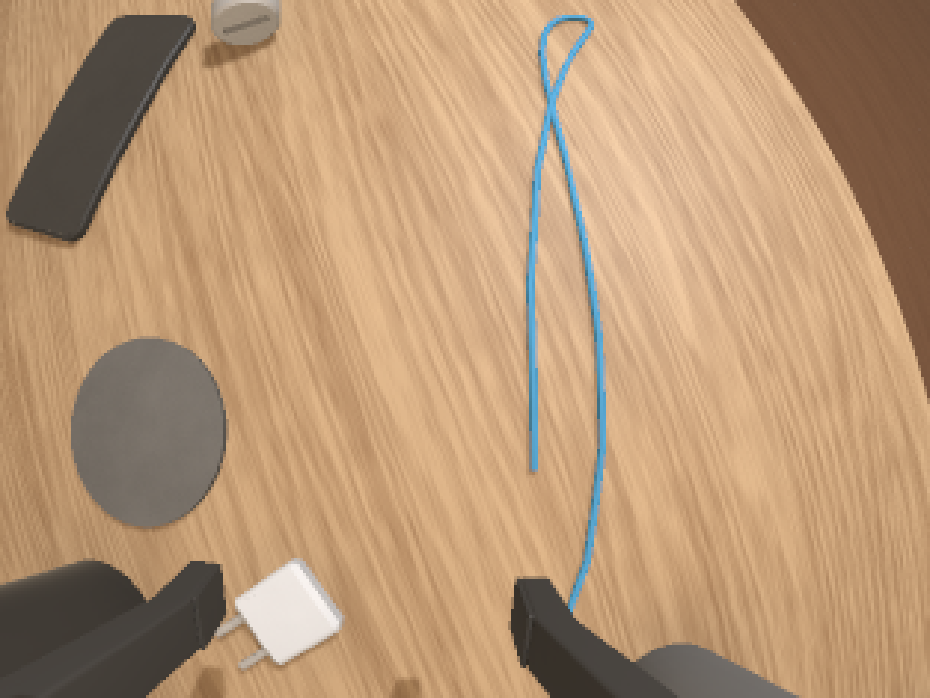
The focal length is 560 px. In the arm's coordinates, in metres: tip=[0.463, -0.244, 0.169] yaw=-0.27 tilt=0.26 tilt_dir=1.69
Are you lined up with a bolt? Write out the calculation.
Bolt: at (248, 1)
Spot straight below the gripper: (410, 530)
Offset right in the image ≈ -0.088 m
Offset up in the image ≈ 0.255 m
Image right, in the arm's axes = (cos(yaw), sin(yaw)) = (cos(-0.27), sin(-0.27)) = (0.964, -0.267)
Image up, in the arm's axes = (-sin(yaw), cos(yaw)) = (0.267, 0.964)
Move = offset right × image right + offset up × image up = -0.088 × (0.964, -0.267) + 0.255 × (0.267, 0.964) = (-0.017, 0.269) m
Target = tip + move = (0.463, -0.244) + (-0.017, 0.269) = (0.446, 0.025) m
Length of the move = √((-0.017)² + 0.269²) = 0.270 m
Lined up (within 0.02 m)? 0.270 ≥ 0.02, so no
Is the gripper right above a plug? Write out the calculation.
Plug: at (286, 613)
Spot straight below the gripper: (410, 530)
Offset right in the image ≈ -0.051 m
Offset up in the image ≈ -0.038 m
Image right, in the arm's axes = (cos(yaw), sin(yaw)) = (cos(-0.27), sin(-0.27)) = (0.964, -0.267)
Image up, in the arm's axes = (-sin(yaw), cos(yaw)) = (0.267, 0.964)
Move = offset right × image right + offset up × image up = -0.051 × (0.964, -0.267) + (-0.038) × (0.267, 0.964) = (-0.059, -0.023) m
Target = tip + move = (0.463, -0.244) + (-0.059, -0.023) = (0.404, -0.267) m
Length of the move = √((-0.059)² + (-0.023)²) = 0.063 m
Lined up (within 0.02 m)? 0.063 ≥ 0.02, so no
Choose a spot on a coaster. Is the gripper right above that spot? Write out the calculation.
Coaster: at (150, 432)
Spot straight below the gripper: (410, 530)
Offset right in the image ≈ -0.125 m
Offset up in the image ≈ 0.038 m
Image right, in the arm's axes = (cos(yaw), sin(yaw)) = (cos(-0.27), sin(-0.27)) = (0.964, -0.267)
Image up, in the arm's axes = (-sin(yaw), cos(yaw)) = (0.267, 0.964)
Move = offset right × image right + offset up × image up = -0.125 × (0.964, -0.267) + 0.038 × (0.267, 0.964) = (-0.110, 0.070) m
Target = tip + move = (0.463, -0.244) + (-0.110, 0.070) = (0.353, -0.174) m
Length of the move = √((-0.110)² + 0.070²) = 0.130 m
Lined up (within 0.02 m)? 0.130 ≥ 0.02, so no
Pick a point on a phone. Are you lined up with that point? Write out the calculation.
Phone: at (96, 123)
Spot straight below the gripper: (410, 530)
Offset right in the image ≈ -0.188 m
Offset up in the image ≈ 0.213 m
Image right, in the arm's axes = (cos(yaw), sin(yaw)) = (cos(-0.27), sin(-0.27)) = (0.964, -0.267)
Image up, in the arm's axes = (-sin(yaw), cos(yaw)) = (0.267, 0.964)
Move = offset right × image right + offset up × image up = -0.188 × (0.964, -0.267) + 0.213 × (0.267, 0.964) = (-0.124, 0.256) m
Target = tip + move = (0.463, -0.244) + (-0.124, 0.256) = (0.339, 0.012) m
Length of the move = √((-0.124)² + 0.256²) = 0.284 m
Lined up (within 0.02 m)? 0.284 ≥ 0.02, so no
